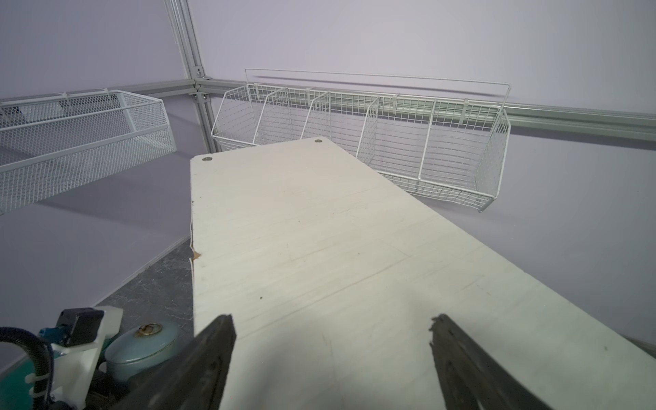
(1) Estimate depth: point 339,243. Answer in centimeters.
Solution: I'd say 17.6 cm.
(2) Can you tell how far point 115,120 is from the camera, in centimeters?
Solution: Roughly 49.6 cm from the viewpoint.
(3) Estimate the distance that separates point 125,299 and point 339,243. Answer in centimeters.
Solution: Somewhere around 62.6 cm.
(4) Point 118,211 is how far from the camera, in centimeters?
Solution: Looks like 55.4 cm.
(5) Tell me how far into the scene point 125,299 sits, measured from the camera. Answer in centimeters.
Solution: 53.1 cm or so.
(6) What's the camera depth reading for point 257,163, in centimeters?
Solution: Its depth is about 29.6 cm.
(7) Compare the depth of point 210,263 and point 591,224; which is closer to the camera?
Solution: It looks like point 210,263 is nearer.
